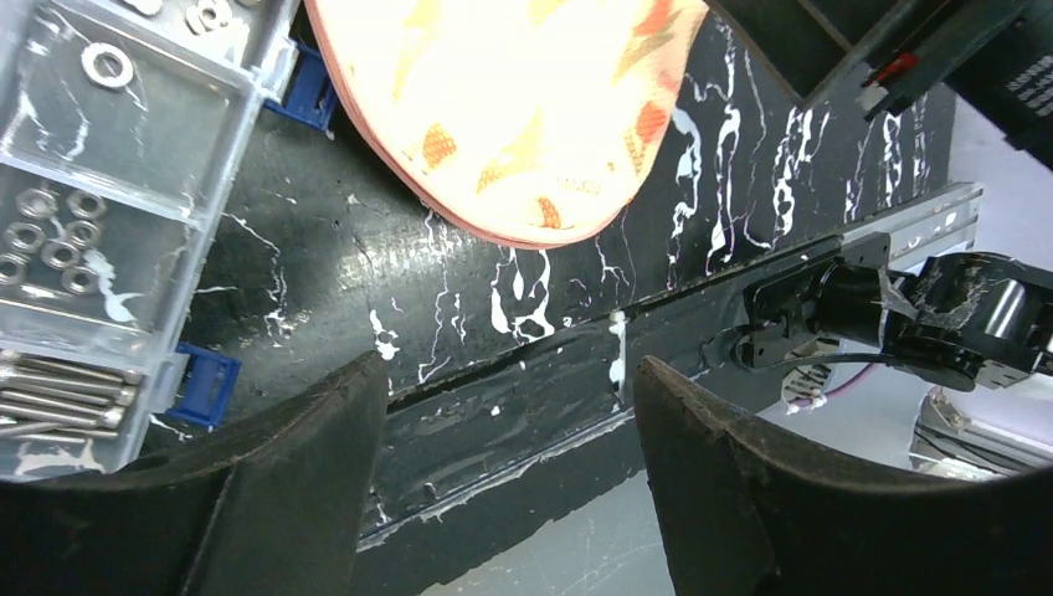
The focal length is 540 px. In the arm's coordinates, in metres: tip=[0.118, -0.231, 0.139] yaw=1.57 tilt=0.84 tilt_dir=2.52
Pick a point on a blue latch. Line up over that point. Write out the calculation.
Blue latch: pixel (214, 369)
Where the gripper would land: (368, 290)
Offset right in the image ≈ -0.068 m
Offset up in the image ≈ -0.017 m
Image right, in the arm's axes = (cos(yaw), sin(yaw)) = (cos(1.57), sin(1.57)) = (0.001, 1.000)
Image up, in the arm's axes = (-sin(yaw), cos(yaw)) = (-1.000, 0.001)
Move = offset right × image right + offset up × image up = -0.068 × (0.001, 1.000) + (-0.017) × (-1.000, 0.001) = (0.017, -0.068) m
New position = tip + move = (0.118, -0.231) + (0.017, -0.068) = (0.135, -0.299) m
Distance to move = √(0.017² + (-0.068)²) = 0.070 m
Lined up already (within 0.02 m)? 0.070 ≥ 0.02, so no
